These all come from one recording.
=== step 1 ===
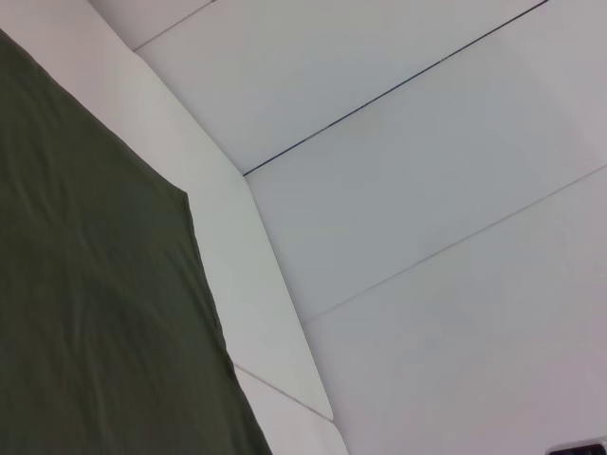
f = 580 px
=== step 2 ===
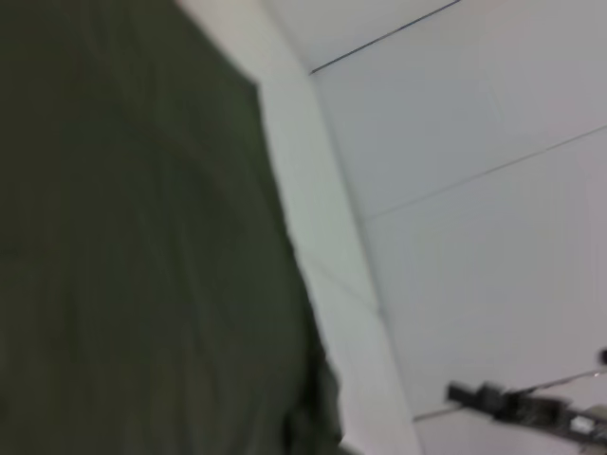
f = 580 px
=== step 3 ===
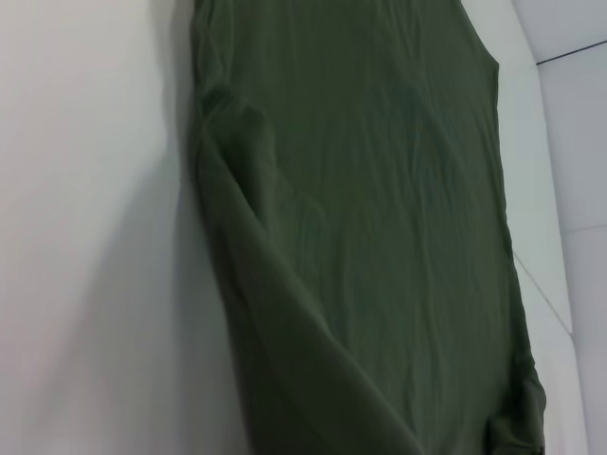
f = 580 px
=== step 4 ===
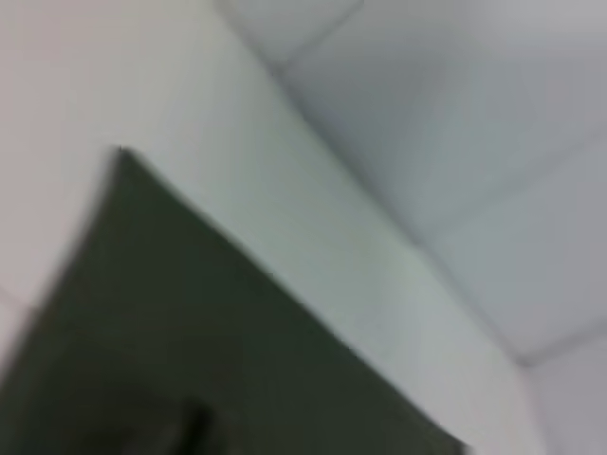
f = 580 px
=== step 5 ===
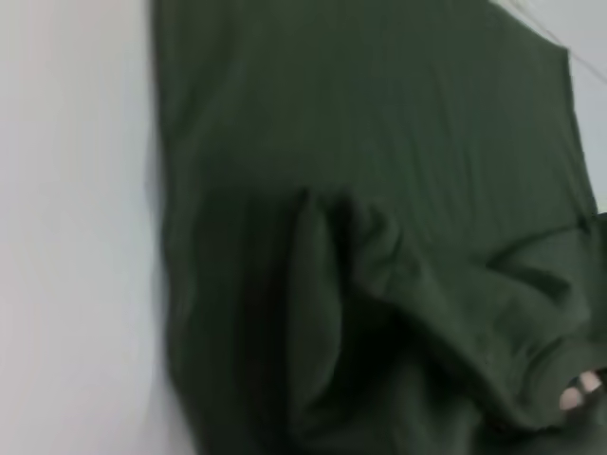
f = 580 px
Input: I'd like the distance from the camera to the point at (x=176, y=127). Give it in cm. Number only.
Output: 25
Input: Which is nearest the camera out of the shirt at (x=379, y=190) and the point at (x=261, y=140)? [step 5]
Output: point at (x=261, y=140)
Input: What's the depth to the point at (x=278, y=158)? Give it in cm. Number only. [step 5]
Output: 29
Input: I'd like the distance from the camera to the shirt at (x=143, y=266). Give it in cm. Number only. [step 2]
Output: 40
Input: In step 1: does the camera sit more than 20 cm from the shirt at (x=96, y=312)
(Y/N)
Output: Y
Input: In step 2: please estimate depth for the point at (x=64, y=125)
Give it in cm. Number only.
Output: 38
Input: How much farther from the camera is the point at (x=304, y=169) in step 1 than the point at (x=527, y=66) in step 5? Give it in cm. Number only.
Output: 71
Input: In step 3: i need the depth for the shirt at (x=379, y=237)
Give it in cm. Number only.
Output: 37
